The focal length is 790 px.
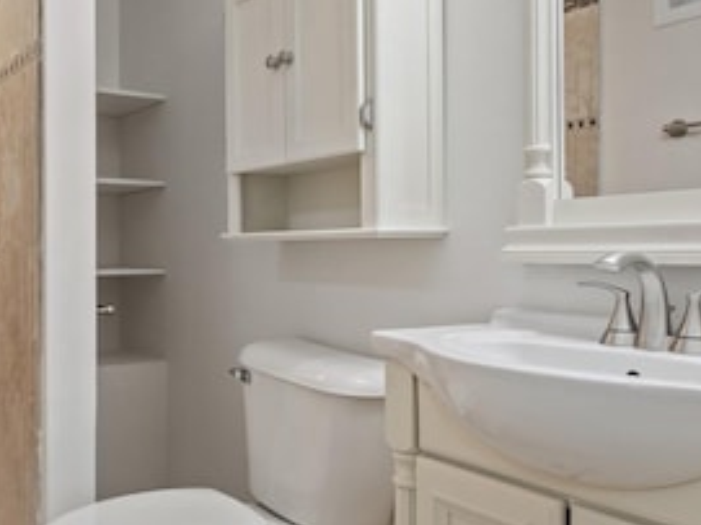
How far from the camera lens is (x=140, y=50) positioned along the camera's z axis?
9.28 ft

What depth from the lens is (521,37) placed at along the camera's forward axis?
1.55 metres

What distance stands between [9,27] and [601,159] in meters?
1.61

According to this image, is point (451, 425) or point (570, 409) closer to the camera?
point (570, 409)

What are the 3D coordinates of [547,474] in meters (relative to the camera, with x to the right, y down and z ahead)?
(0.26, 0.29, 1.14)

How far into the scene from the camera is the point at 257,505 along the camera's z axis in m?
1.95

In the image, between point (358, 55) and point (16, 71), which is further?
point (16, 71)

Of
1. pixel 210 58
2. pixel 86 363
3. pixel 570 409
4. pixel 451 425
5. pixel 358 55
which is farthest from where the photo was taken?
pixel 210 58

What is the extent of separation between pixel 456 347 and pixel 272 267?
1003 millimetres

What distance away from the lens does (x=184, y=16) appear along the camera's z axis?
2.59 m

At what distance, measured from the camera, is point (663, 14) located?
4.44ft

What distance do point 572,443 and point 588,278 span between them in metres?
0.51

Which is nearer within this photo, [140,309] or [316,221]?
[316,221]

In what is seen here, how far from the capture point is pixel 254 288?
2267 mm

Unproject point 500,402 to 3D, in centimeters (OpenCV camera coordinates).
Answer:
(18, 18, 105)

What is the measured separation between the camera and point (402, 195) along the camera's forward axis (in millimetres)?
1667

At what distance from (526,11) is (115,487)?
78.0 inches

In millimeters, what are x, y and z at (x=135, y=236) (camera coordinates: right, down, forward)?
(-811, -97, 2888)

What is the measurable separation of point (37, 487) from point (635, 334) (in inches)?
56.3

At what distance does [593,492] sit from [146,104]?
214cm

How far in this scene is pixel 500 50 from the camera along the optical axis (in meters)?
1.59

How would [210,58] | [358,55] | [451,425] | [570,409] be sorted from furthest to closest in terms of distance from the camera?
[210,58]
[358,55]
[451,425]
[570,409]

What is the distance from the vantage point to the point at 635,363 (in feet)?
3.94
